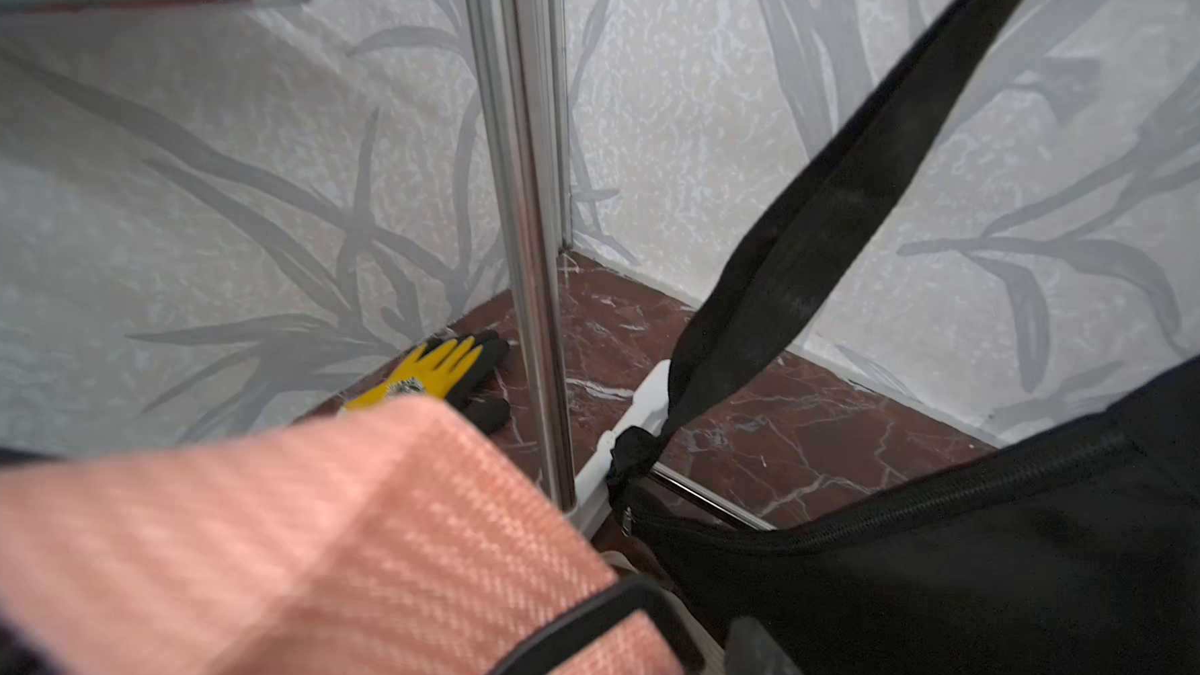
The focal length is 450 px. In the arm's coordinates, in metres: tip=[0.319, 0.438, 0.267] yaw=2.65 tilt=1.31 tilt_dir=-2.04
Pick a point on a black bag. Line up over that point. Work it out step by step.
Black bag: at (1010, 612)
Spot straight below the gripper: (592, 636)
Offset right in the image: about 0.142 m
Offset up in the image: about 0.032 m
Image right, in the arm's axes = (cos(yaw), sin(yaw)) = (cos(2.65), sin(2.65)) = (-0.882, 0.472)
Image up, in the arm's axes = (-sin(yaw), cos(yaw)) = (-0.472, -0.882)
Move = offset right * image right + offset up * image up = 0.142 * (-0.882, 0.472) + 0.032 * (-0.472, -0.882) = (-0.140, 0.039) m
New position = tip + move = (0.319, 0.438) + (-0.140, 0.039) = (0.179, 0.477) m
Length of the move = sqrt((-0.140)^2 + 0.039^2) = 0.145 m
Lined up to begin with (within 0.02 m)? 0.145 >= 0.02, so no
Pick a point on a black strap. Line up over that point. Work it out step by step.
Black strap: at (804, 243)
Spot straight below the gripper: (592, 636)
Offset right in the image: about 0.068 m
Offset up in the image: about 0.098 m
Image right, in the arm's axes = (cos(yaw), sin(yaw)) = (cos(2.65), sin(2.65)) = (-0.882, 0.472)
Image up, in the arm's axes = (-sin(yaw), cos(yaw)) = (-0.472, -0.882)
Move = offset right * image right + offset up * image up = 0.068 * (-0.882, 0.472) + 0.098 * (-0.472, -0.882) = (-0.106, -0.054) m
New position = tip + move = (0.319, 0.438) + (-0.106, -0.054) = (0.213, 0.384) m
Length of the move = sqrt((-0.106)^2 + (-0.054)^2) = 0.119 m
Lined up to begin with (within 0.02 m)? 0.119 >= 0.02, so no
